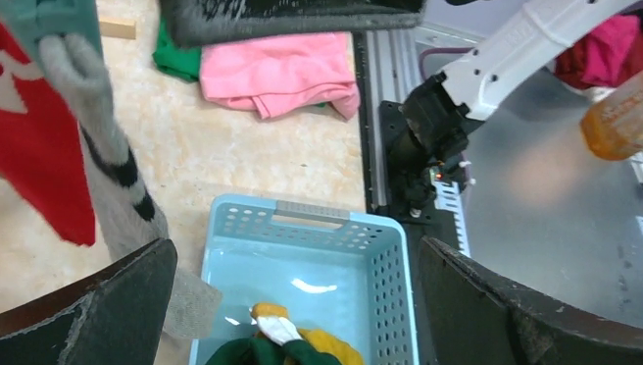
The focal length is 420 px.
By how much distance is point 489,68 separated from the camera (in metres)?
0.454

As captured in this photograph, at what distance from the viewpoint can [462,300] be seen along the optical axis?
0.110 m

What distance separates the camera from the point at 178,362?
0.406 m

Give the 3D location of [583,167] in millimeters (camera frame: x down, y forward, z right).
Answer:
(-25, 746, 445)

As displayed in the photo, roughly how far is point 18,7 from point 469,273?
0.379ft

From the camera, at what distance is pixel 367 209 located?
57.2 cm

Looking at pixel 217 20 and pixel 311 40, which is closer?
pixel 217 20

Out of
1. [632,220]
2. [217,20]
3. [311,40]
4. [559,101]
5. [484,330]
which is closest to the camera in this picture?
[217,20]

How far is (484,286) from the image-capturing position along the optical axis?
0.100 m

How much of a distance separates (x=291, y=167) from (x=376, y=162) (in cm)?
12.5

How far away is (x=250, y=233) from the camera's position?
472 mm

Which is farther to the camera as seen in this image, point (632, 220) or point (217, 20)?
point (632, 220)

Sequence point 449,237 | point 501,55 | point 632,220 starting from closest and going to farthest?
point 501,55 → point 449,237 → point 632,220

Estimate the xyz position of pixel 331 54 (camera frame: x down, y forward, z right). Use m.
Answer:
(-0.189, 0.635, 0.014)

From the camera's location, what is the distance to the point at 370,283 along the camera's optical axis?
50.4 cm

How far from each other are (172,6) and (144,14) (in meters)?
0.620

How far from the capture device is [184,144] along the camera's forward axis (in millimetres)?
525

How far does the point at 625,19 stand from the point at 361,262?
67.6 cm

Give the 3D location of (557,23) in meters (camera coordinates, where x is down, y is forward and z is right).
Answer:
(-0.147, 0.408, 0.217)

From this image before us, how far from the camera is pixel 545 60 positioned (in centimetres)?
43.3

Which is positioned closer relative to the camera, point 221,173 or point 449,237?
point 221,173

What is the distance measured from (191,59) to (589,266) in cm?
64.7

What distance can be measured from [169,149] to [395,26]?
0.449 meters
